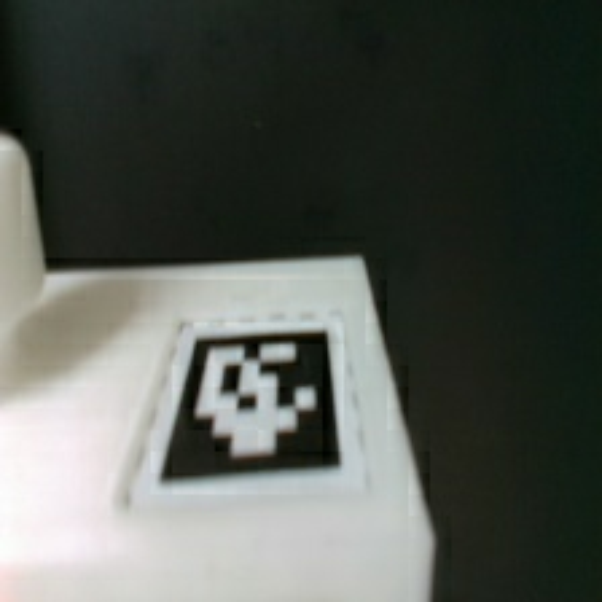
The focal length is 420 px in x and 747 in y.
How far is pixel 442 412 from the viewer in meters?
0.144

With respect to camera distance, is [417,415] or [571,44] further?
[417,415]

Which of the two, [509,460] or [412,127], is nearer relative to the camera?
[412,127]

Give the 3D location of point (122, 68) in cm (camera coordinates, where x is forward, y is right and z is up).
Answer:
(12.3, -5.3, 3.7)

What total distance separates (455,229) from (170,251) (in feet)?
0.293

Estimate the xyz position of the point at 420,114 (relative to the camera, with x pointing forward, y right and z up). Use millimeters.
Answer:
(126, 34, 30)

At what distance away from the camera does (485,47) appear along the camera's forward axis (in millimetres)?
123

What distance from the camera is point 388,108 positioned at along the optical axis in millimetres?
126

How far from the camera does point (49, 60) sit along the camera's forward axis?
0.123 metres

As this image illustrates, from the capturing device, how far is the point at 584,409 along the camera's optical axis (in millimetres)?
144

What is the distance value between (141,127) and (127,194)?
0.013 metres

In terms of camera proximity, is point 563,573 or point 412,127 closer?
point 412,127

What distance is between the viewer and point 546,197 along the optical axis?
0.131 m

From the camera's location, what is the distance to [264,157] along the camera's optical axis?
0.420 ft

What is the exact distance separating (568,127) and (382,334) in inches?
2.56

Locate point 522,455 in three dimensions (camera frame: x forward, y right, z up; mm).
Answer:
(147, 75, -31)

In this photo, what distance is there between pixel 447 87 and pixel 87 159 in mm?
108

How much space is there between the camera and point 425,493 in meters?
0.150

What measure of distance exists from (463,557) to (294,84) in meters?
0.112

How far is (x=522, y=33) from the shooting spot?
0.401 ft

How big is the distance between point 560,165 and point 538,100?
0.014 m
